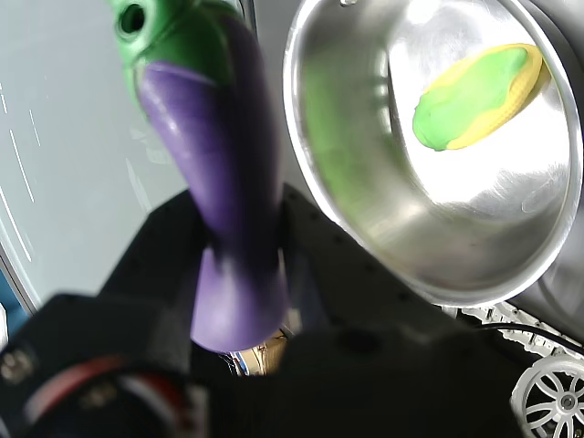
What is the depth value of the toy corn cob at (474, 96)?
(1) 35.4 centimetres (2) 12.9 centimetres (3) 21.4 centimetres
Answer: (3) 21.4 centimetres
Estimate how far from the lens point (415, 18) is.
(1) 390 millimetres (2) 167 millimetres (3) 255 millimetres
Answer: (3) 255 millimetres
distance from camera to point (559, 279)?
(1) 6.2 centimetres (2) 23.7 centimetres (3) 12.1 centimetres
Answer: (2) 23.7 centimetres
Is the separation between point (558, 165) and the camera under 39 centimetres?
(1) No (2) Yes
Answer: (2) Yes
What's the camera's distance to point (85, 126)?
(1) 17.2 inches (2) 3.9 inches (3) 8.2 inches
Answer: (1) 17.2 inches
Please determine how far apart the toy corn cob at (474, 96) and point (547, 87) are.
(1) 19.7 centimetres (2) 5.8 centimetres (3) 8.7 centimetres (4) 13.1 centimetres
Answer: (2) 5.8 centimetres
